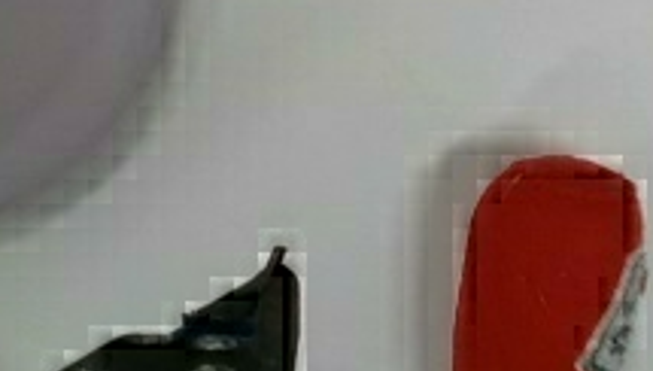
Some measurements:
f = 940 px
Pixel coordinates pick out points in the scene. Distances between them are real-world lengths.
Calculate the distance from the spot at (451,336) to the spot at (159,104).
Answer: 6.3 in
In three-dimensional space, how far apart are the spot at (80,129) and the spot at (621,229)?
Answer: 8.8 in
Is the spot at (31,59) at less than 7.8 in from the camera? Write 1 for yes and 0 for no.
Answer: 0
depth from camera for the spot at (451,336)
Answer: 16.1 in
Could you estimate how far the spot at (621,229) is from the camera?
Answer: 14.7 in
